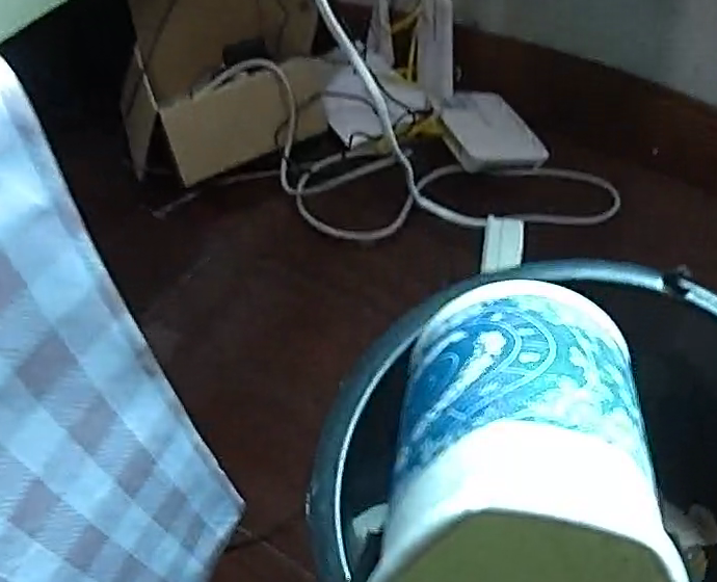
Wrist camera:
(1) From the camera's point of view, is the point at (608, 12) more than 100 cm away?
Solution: no
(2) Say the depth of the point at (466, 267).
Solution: 64.3 cm
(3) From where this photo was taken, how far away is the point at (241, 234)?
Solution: 71.8 cm
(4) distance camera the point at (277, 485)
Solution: 51.2 cm
